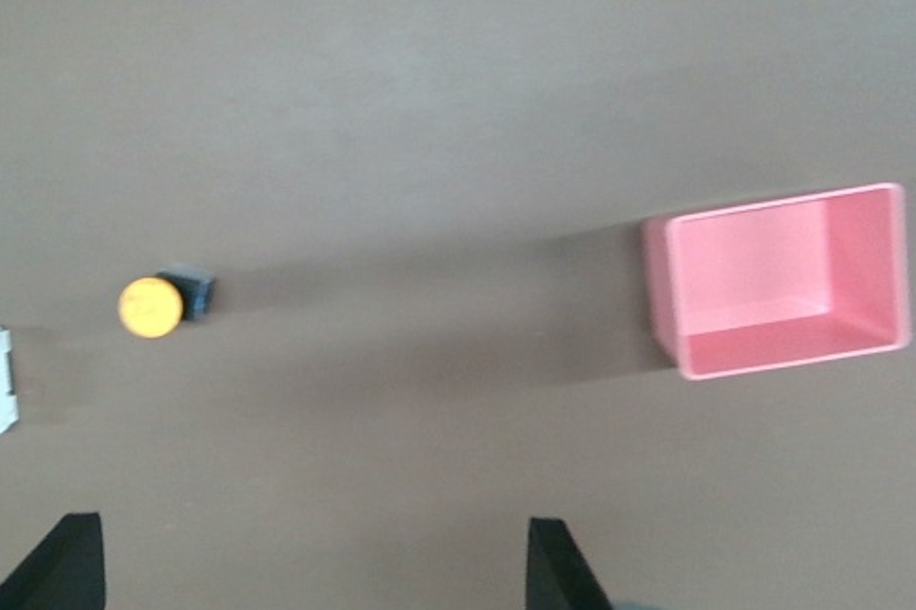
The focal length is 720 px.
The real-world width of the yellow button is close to 4 centimetres.
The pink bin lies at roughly 53 centimetres from the camera.
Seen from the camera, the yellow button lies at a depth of 46 centimetres.
